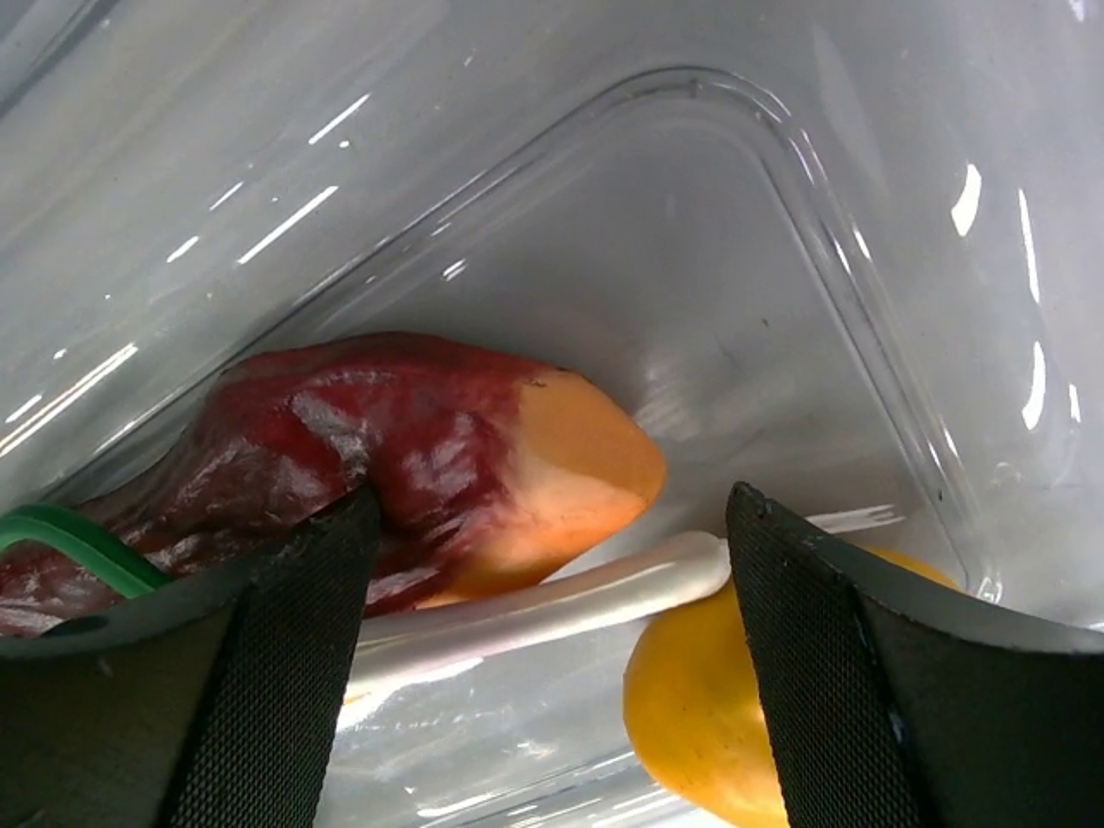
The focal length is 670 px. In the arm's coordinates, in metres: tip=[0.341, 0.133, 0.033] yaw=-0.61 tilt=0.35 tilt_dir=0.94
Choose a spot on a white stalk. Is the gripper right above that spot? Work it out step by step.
White stalk: at (552, 594)
Going straight down, the gripper lands at: (546, 490)
Offset right in the picture ≈ 0.002 m
Offset up in the picture ≈ -0.020 m
Picture right, in the arm's axes = (cos(yaw), sin(yaw)) = (cos(-0.61), sin(-0.61)) = (0.820, -0.573)
Picture up, in the arm's axes = (-sin(yaw), cos(yaw)) = (0.573, 0.820)
Move = offset right * picture right + offset up * picture up = 0.002 * (0.820, -0.573) + (-0.020) * (0.573, 0.820) = (-0.010, -0.018) m
Goal = tip + move = (0.341, 0.133) + (-0.010, -0.018) = (0.331, 0.115) m
Length of the move = sqrt((-0.010)^2 + (-0.018)^2) = 0.021 m
Lined up (within 0.02 m)? 0.021 >= 0.02, so no
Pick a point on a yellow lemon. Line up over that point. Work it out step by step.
Yellow lemon: at (708, 708)
Going straight down, the gripper lands at: (546, 490)
Offset right in the picture ≈ 0.036 m
Offset up in the picture ≈ -0.041 m
Picture right, in the arm's axes = (cos(yaw), sin(yaw)) = (cos(-0.61), sin(-0.61)) = (0.820, -0.573)
Picture up, in the arm's axes = (-sin(yaw), cos(yaw)) = (0.573, 0.820)
Move = offset right * picture right + offset up * picture up = 0.036 * (0.820, -0.573) + (-0.041) * (0.573, 0.820) = (0.006, -0.054) m
Goal = tip + move = (0.341, 0.133) + (0.006, -0.054) = (0.347, 0.079) m
Length of the move = sqrt(0.006^2 + (-0.054)^2) = 0.054 m
Lined up to begin with (within 0.02 m)? 0.054 >= 0.02, so no
